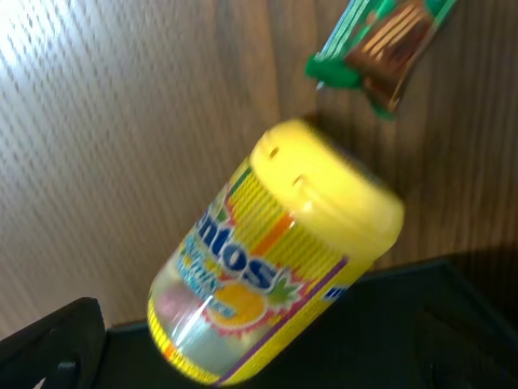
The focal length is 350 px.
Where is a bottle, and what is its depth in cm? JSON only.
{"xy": [273, 249], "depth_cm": 10.4}
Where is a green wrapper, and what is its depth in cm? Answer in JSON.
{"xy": [380, 43], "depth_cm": 11.3}
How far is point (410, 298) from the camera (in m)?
0.166
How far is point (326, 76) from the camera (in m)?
0.119
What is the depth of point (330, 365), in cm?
14.8
